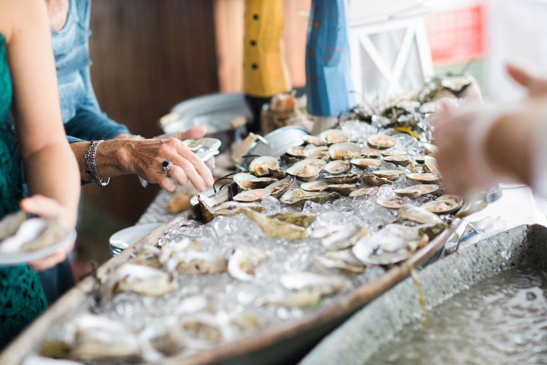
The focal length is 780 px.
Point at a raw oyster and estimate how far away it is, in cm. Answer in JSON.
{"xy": [389, 244], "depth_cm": 99.1}
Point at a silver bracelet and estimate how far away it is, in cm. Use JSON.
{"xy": [93, 164], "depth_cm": 123.3}
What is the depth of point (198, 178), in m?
1.162
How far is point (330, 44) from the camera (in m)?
1.466
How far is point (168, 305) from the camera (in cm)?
91.6
